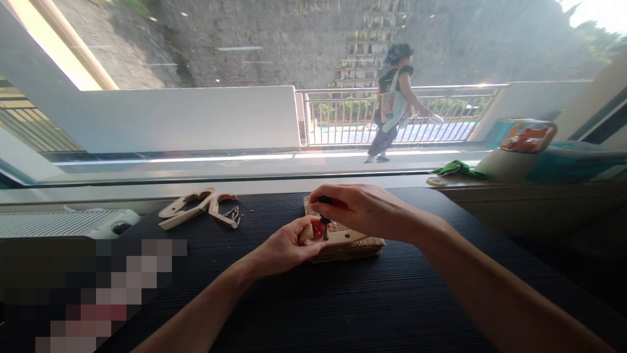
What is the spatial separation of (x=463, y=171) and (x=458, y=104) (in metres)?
3.373

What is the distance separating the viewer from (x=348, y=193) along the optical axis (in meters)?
0.164

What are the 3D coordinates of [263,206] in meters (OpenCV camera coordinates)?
(-0.142, 0.102, 0.418)

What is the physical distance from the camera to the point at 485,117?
2.989 metres

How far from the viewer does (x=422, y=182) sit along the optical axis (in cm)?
51.5

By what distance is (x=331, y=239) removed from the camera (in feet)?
0.853

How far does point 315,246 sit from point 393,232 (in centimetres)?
12.9

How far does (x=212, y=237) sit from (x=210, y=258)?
5.6 cm

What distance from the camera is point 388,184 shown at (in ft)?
1.641

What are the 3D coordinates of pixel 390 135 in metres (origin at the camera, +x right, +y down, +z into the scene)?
(0.863, -0.659, 1.820)

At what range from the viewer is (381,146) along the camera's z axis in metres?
1.967

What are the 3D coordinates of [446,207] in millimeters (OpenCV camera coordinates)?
(316, 96, 382)

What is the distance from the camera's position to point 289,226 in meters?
0.229

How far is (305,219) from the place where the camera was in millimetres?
245

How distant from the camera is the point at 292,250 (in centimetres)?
20.6
